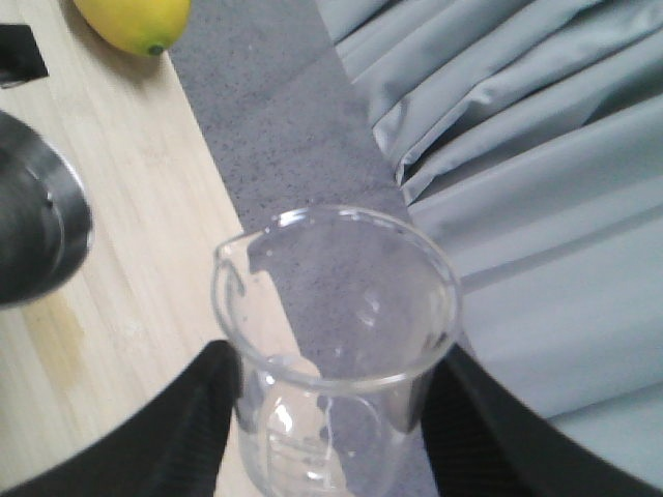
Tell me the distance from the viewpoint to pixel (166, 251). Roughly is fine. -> Depth: 0.28 metres.
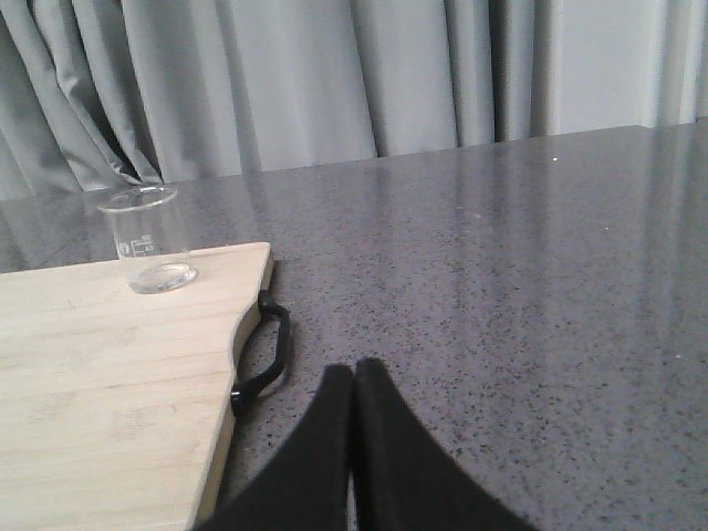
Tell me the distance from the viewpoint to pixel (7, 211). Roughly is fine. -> Depth: 0.68 metres.
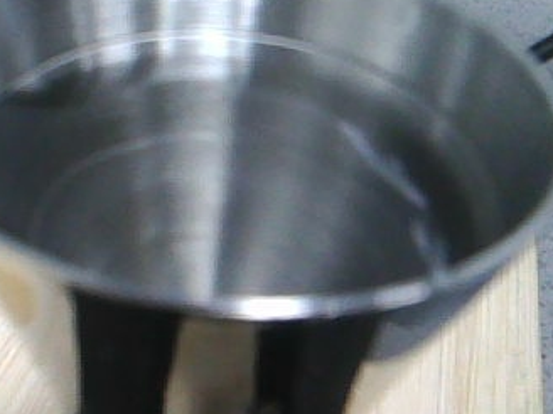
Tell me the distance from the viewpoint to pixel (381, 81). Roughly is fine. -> Depth: 0.11 metres.
